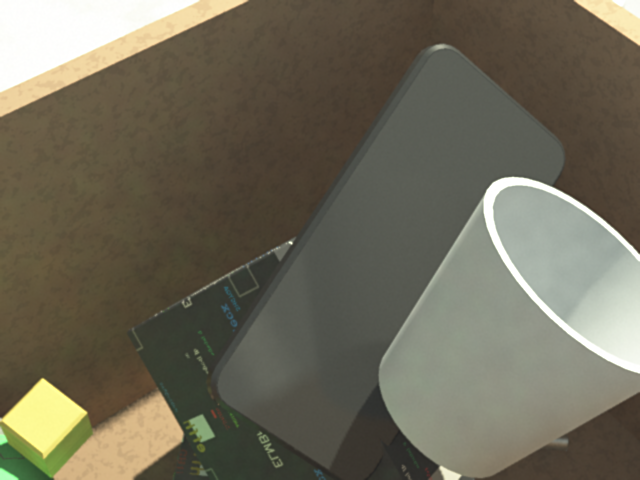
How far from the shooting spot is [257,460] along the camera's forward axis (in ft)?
1.420

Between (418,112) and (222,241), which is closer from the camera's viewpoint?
(418,112)

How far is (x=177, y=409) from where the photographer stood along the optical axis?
448 mm

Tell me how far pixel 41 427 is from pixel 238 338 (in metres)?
0.108

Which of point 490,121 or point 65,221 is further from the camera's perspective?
point 65,221

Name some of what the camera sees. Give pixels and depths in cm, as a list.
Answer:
- cup (503, 345): 31.9 cm
- phone (374, 262): 38.8 cm

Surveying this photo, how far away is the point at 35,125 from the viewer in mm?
403

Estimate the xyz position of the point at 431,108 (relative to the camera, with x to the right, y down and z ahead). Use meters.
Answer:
(0.041, -0.048, 0.392)

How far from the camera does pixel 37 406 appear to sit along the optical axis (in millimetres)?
433

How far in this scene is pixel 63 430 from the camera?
0.428 metres

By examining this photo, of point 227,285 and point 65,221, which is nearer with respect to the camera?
point 227,285

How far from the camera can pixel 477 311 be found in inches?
12.73

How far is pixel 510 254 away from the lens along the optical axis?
1.238 ft

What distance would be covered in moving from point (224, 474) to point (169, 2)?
43.6 centimetres

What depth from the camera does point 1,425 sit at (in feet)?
1.408

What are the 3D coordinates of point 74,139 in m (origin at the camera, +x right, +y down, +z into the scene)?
(-0.096, -0.039, 0.420)

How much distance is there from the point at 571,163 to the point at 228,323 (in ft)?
0.571

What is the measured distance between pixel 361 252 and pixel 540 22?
5.49 inches
